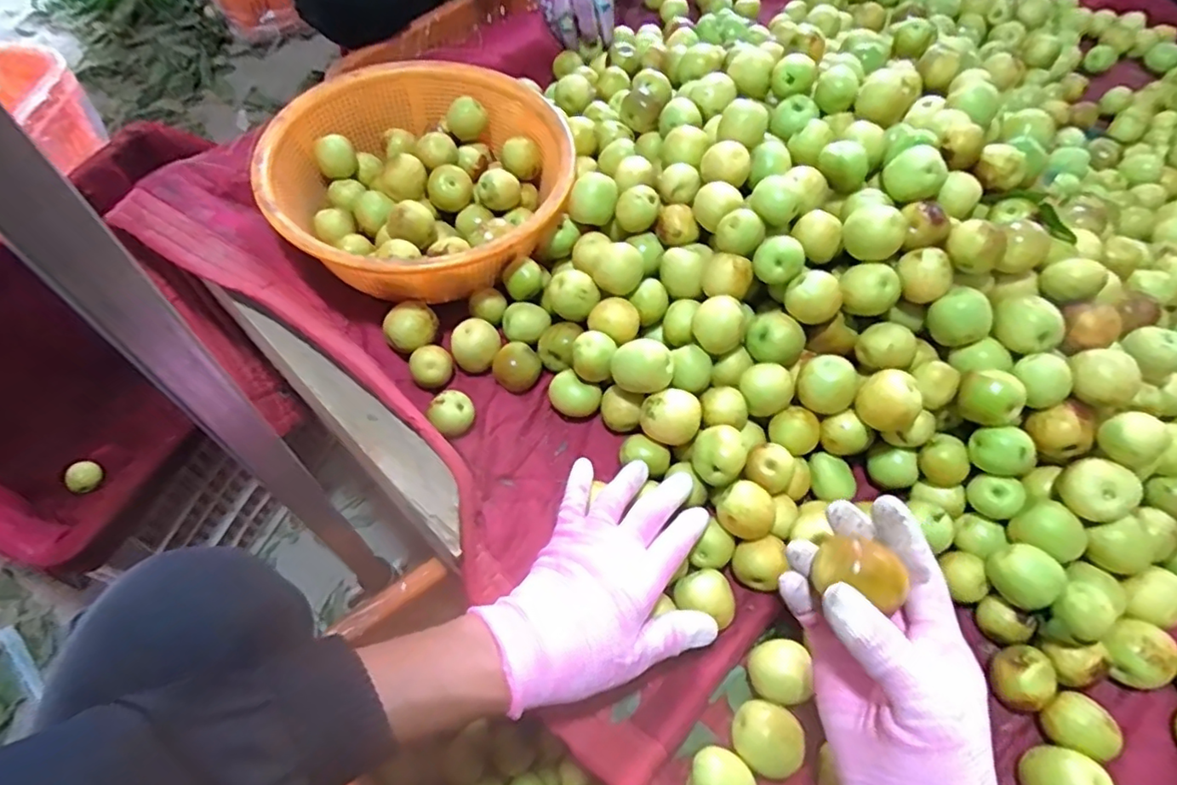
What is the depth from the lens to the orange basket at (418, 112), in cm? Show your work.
Opposite edges: (249, 177), (575, 177)
Real size across the line of sight ≈ 29.4 cm
Size in pixels = 575 - 249 = 326 px
Focal length ≈ 600 px
Distance from the camera = focal length * real size / size in pixels = 600 * 29.4 / 326 = 54.1 cm
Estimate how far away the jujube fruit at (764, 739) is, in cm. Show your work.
Opposite edges: (768, 701), (768, 779)
Real size across the line of sight ≈ 4.8 cm
Size in pixels = 779 - 701 = 78 px
Distance from the camera = focal length * real size / size in pixels = 600 * 4.8 / 78 = 36.9 cm
